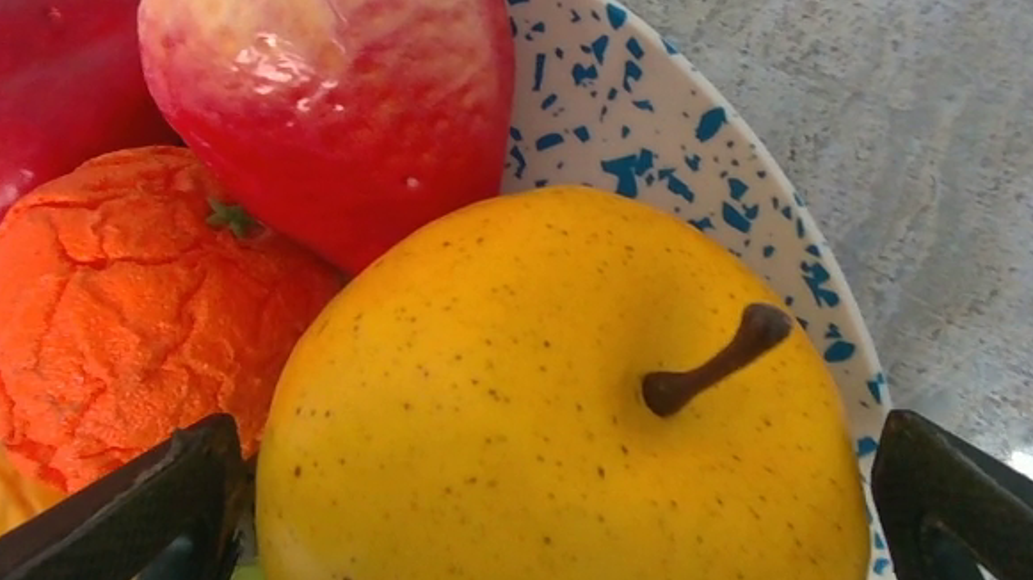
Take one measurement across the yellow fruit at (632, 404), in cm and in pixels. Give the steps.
True size ≈ 6.9 cm
Edges: (272, 404), (841, 404)
Size in the image = 841 - 272 = 569 px
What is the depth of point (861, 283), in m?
0.121
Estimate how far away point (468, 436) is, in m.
0.070
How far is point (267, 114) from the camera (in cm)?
9.6
